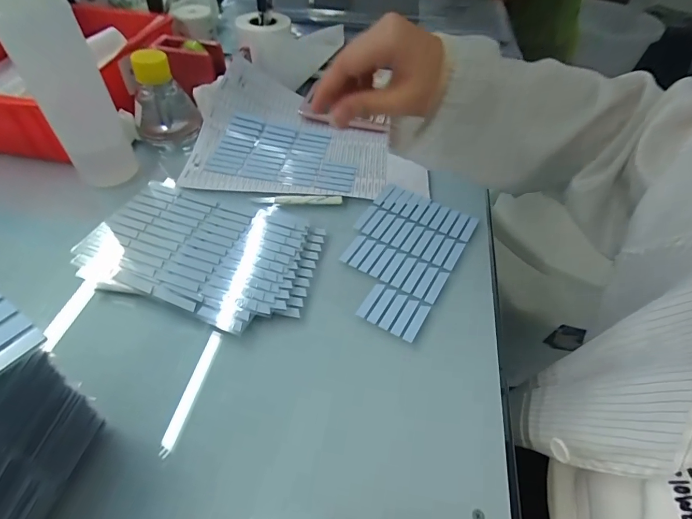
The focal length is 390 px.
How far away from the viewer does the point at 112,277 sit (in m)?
0.347

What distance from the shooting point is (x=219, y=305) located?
1.091 feet

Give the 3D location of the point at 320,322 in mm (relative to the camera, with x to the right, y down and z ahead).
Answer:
(-22, 55, 335)

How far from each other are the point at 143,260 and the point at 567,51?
1247 millimetres

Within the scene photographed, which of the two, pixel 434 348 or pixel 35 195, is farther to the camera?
pixel 35 195

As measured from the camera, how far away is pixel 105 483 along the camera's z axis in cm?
26.3

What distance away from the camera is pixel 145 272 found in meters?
0.354

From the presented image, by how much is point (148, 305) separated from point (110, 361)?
0.173 ft

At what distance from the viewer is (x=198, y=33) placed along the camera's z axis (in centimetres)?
63.9

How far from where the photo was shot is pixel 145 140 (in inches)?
19.61

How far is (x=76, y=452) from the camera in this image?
24.7 cm

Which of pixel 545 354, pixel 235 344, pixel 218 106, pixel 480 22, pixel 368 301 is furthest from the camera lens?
pixel 545 354

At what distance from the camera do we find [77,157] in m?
0.419

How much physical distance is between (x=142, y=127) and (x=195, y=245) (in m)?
0.212

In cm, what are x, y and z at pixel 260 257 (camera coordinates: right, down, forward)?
(-8.2, -0.2, 36.9)

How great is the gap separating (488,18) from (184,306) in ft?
2.472

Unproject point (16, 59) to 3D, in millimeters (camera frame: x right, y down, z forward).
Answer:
(-297, -180, 347)

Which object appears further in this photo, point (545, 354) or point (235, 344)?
point (545, 354)

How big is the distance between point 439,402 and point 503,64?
27.2 cm

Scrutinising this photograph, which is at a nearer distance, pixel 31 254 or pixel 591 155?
pixel 591 155

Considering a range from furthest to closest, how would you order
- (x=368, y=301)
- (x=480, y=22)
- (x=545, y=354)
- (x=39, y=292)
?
(x=545, y=354) > (x=480, y=22) > (x=39, y=292) > (x=368, y=301)

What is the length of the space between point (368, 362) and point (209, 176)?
0.295 m

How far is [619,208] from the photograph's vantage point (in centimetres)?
38.2
